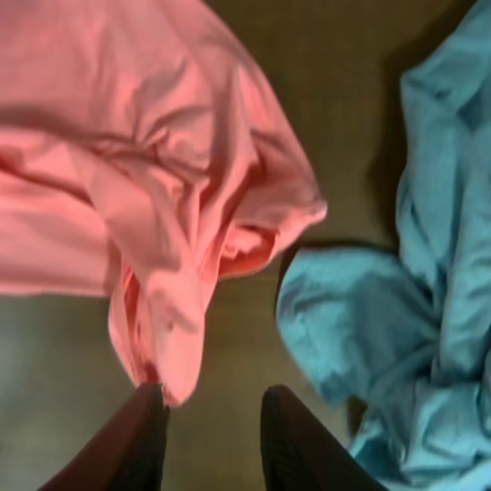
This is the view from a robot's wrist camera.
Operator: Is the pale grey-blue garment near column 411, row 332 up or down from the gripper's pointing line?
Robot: down
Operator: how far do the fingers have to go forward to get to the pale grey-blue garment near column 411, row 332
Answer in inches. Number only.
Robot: 7.7
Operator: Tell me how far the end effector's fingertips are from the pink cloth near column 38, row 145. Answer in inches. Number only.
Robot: 12.6
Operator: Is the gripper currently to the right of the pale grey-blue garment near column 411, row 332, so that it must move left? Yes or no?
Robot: no
